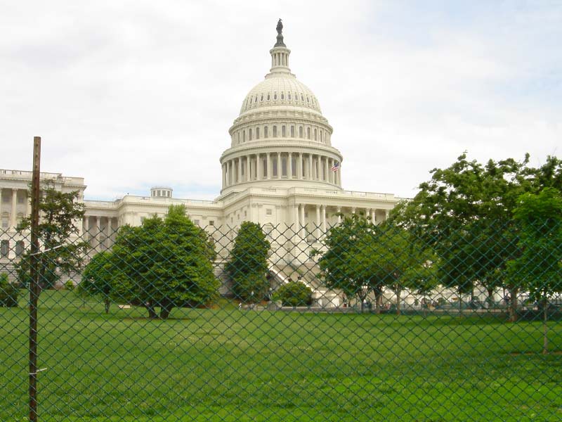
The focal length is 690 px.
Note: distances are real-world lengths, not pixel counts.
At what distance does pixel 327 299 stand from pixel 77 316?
12465mm

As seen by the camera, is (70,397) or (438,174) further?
(438,174)

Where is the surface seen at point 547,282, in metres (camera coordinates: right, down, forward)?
(3.66, 0.98, 9.52)

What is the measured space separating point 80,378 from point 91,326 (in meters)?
7.73

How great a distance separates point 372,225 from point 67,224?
53.5m

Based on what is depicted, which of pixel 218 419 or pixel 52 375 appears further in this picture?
pixel 52 375

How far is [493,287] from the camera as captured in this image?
1145 centimetres

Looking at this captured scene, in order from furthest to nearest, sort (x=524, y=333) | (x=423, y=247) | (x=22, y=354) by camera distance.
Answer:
(x=524, y=333) > (x=22, y=354) > (x=423, y=247)

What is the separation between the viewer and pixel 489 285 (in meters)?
11.7

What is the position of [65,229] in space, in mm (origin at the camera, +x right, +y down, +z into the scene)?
(-17910, 1548, 57688)

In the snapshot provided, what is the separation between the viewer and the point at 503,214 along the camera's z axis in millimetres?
31203

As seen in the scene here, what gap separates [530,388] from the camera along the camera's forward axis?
13398 millimetres

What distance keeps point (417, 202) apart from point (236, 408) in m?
26.2

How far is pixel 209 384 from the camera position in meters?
14.0

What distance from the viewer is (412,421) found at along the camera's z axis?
1035 centimetres

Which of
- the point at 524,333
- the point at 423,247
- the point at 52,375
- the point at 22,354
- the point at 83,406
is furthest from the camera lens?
the point at 524,333

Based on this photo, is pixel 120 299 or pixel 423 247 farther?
pixel 120 299

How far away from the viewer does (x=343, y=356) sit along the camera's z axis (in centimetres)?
1900

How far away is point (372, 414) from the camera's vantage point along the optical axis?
11.0 metres

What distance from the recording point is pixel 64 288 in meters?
12.5

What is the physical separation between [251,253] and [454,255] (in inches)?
116

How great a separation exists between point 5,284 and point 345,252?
4.75 m

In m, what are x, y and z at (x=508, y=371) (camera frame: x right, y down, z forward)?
(4.85, 3.43, 14.80)
